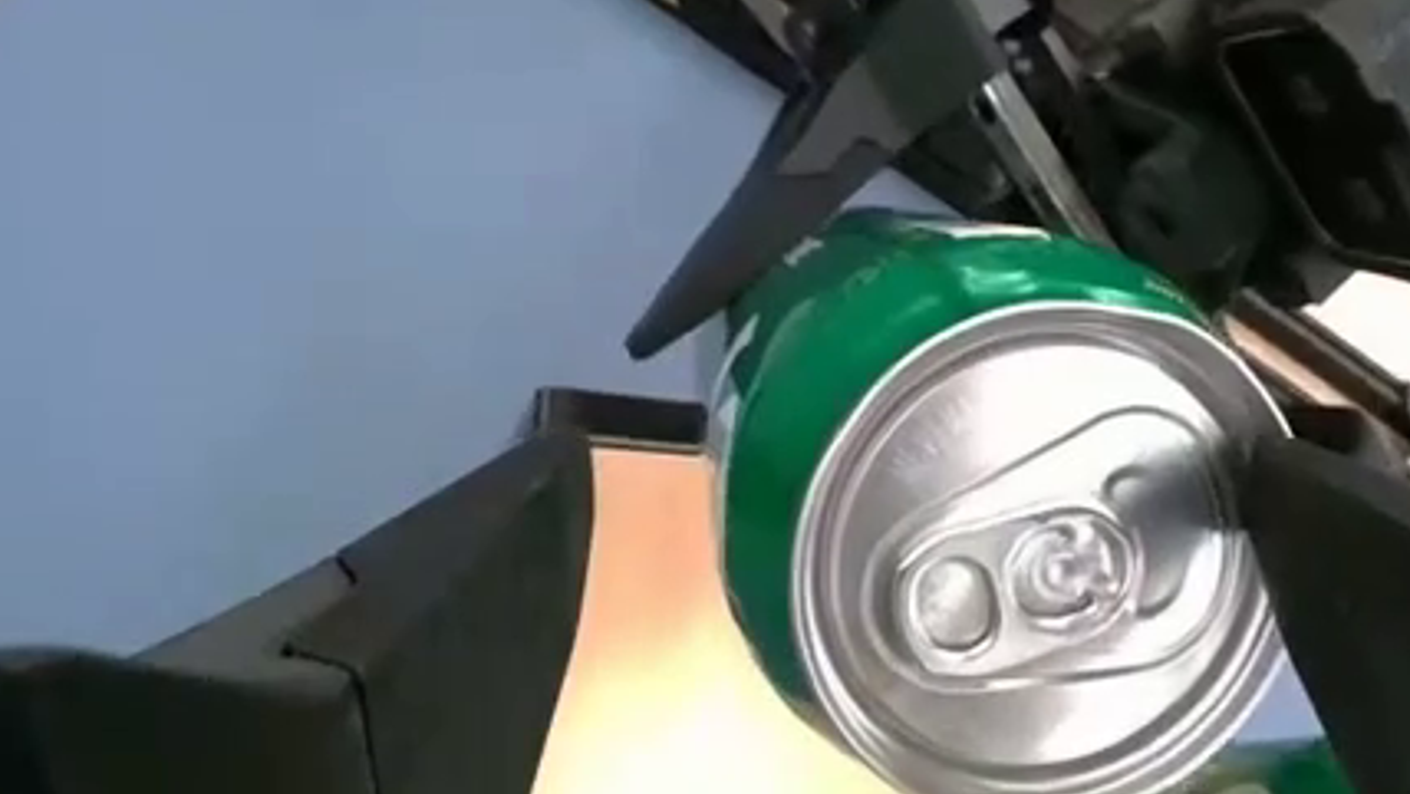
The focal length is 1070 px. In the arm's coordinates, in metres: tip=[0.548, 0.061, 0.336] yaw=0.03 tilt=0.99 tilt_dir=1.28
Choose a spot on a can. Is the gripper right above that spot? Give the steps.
Can: pixel (989, 413)
Where the gripper would land: (897, 515)
Gap right in the picture ≈ 0.007 m
Gap up in the picture ≈ 0.010 m
Picture right, in the arm's axes = (cos(yaw), sin(yaw)) = (cos(0.03), sin(0.03)) = (1.000, 0.030)
Picture up, in the arm's axes = (-sin(yaw), cos(yaw)) = (-0.030, 1.000)
Move = gap right × picture right + gap up × picture up = 0.007 × (1.000, 0.030) + 0.010 × (-0.030, 1.000) = (0.007, 0.010) m
New position = tip + move = (0.548, 0.061) + (0.007, 0.010) = (0.555, 0.071) m
Length of the move = √(0.007² + 0.010²) = 0.012 m
Lined up (within 0.02 m)? 0.012 < 0.02, so yes
